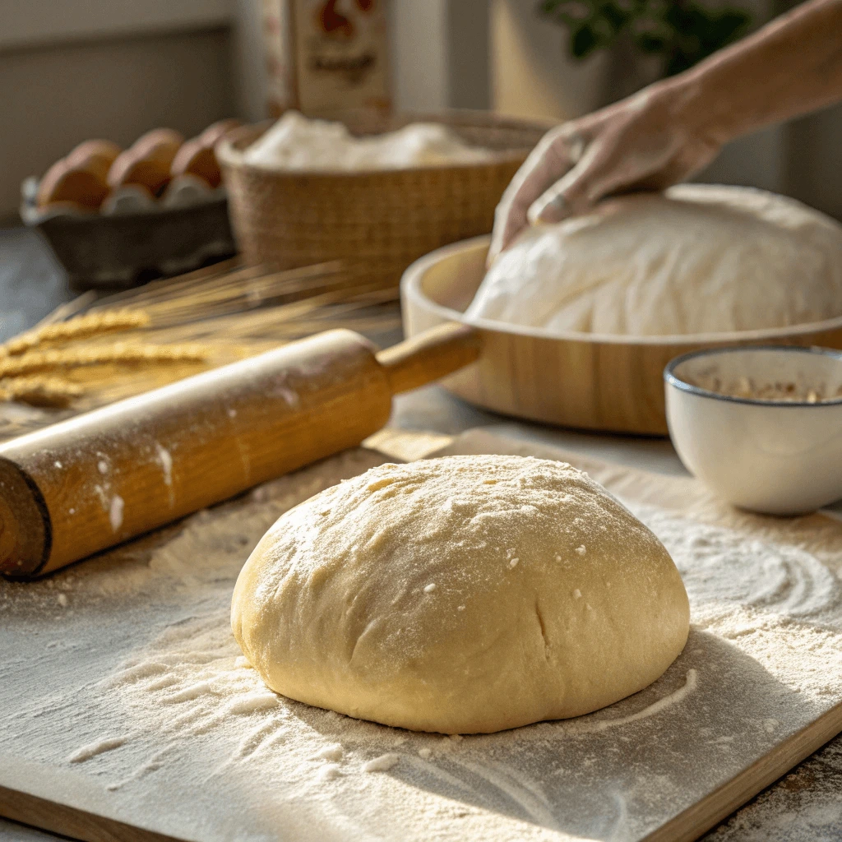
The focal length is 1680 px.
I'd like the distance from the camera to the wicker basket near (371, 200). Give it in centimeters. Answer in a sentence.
The camera sees the wicker basket near (371, 200) at a depth of 112.0 cm.
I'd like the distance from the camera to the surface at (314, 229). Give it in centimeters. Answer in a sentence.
The camera sees the surface at (314, 229) at a depth of 113.6 cm.
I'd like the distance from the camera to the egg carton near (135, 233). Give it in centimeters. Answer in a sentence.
The camera sees the egg carton near (135, 233) at a depth of 117.8 cm.
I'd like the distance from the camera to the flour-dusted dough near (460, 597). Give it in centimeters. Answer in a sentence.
The camera sees the flour-dusted dough near (460, 597) at a depth of 70.7 cm.
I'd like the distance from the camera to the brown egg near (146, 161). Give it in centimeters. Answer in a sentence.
The camera sees the brown egg near (146, 161) at a depth of 120.3 cm.
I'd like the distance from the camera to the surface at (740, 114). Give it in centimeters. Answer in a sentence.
The camera sees the surface at (740, 114) at a depth of 96.0 cm.
